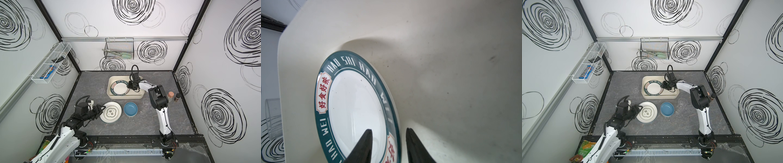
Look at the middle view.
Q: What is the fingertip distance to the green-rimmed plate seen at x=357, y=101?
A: That's about 7.2 cm.
